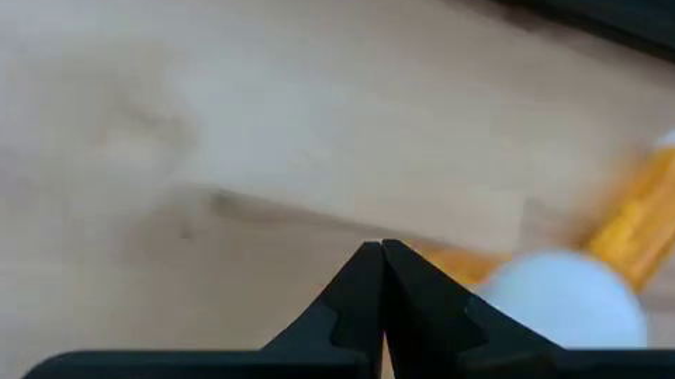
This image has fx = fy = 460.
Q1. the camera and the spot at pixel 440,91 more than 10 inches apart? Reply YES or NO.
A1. NO

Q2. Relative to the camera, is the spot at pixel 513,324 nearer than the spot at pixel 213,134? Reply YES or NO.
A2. YES

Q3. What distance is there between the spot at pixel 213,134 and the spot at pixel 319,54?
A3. 1.8 inches

